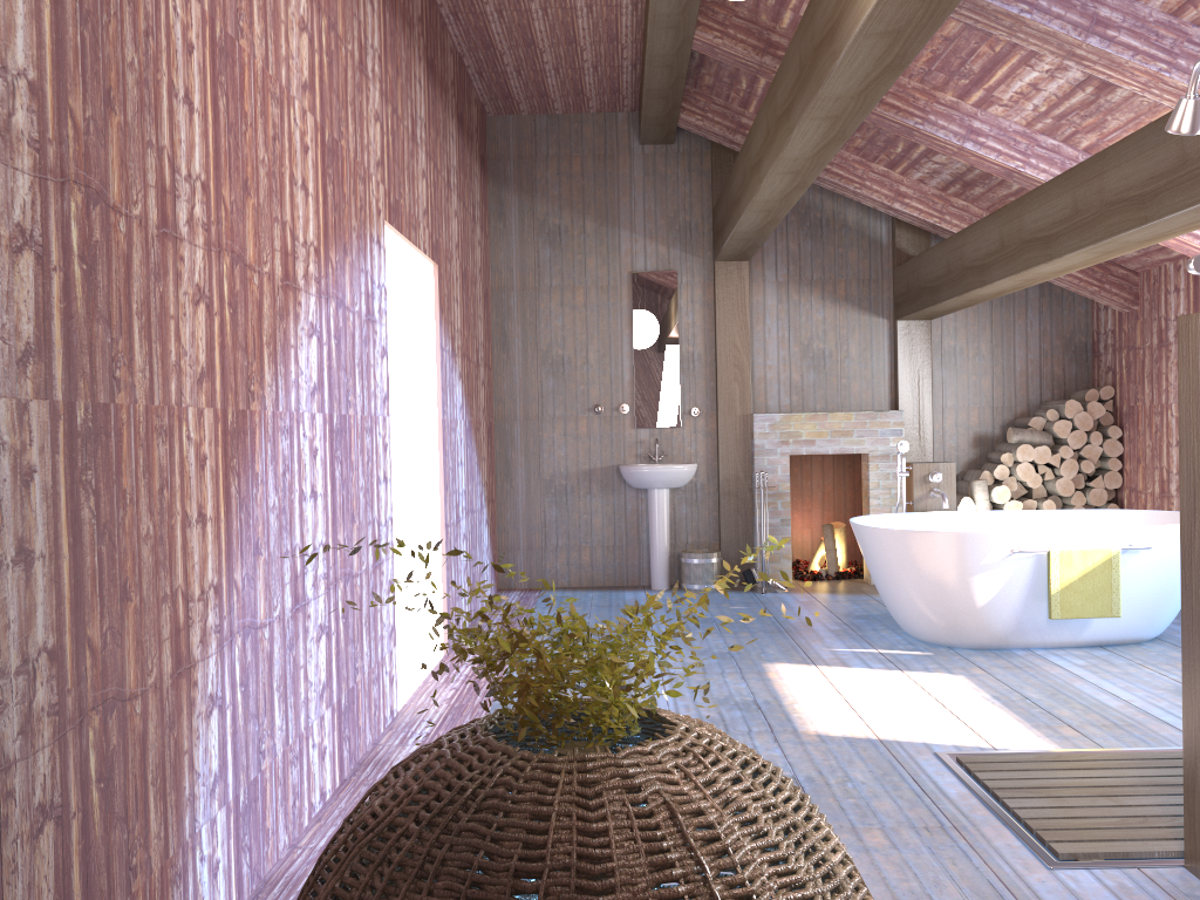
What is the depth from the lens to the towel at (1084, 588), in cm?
524.1
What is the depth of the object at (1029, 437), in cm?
758.0
